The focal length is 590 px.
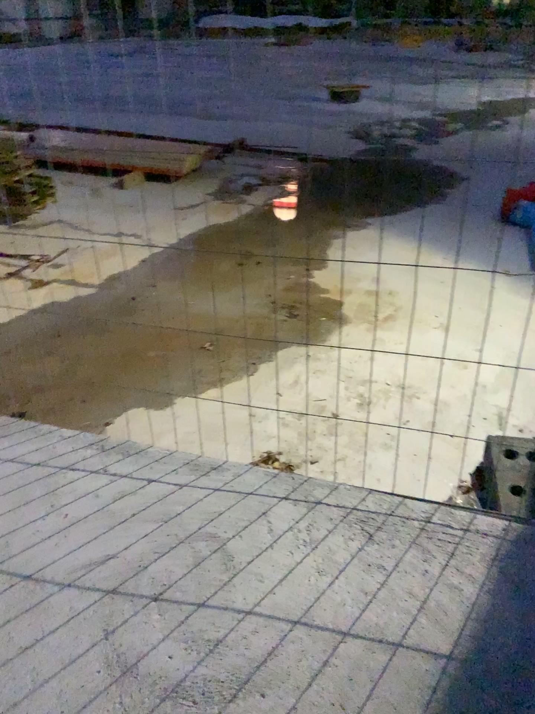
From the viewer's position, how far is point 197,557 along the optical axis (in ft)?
5.85

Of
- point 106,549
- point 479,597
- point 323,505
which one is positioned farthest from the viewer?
point 323,505

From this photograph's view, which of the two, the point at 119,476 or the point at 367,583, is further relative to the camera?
the point at 119,476

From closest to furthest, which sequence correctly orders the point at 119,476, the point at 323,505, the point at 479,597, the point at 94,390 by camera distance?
the point at 479,597 < the point at 323,505 < the point at 119,476 < the point at 94,390

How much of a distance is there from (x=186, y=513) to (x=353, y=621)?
0.65 metres

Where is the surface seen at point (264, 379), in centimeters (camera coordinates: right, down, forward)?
(-1, 16, 310)

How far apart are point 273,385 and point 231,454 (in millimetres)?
495

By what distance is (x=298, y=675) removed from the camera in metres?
1.46

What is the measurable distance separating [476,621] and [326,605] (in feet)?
1.28

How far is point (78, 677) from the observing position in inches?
58.3

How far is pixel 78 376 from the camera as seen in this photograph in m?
3.19

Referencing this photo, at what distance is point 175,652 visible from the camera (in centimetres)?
152

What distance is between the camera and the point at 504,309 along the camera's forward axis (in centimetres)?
363

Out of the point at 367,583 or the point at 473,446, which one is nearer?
the point at 367,583

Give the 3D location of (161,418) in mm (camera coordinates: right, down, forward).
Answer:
(-495, 327, 2799)

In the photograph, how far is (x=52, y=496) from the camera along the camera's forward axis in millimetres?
2061

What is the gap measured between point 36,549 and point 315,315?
7.53ft

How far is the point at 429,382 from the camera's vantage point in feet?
10.0

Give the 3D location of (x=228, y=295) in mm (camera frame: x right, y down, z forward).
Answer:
(-258, -364, 4027)

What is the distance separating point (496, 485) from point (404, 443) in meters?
0.51

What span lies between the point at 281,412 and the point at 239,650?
141 centimetres

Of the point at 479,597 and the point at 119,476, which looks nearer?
the point at 479,597

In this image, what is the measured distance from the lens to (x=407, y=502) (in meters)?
1.94
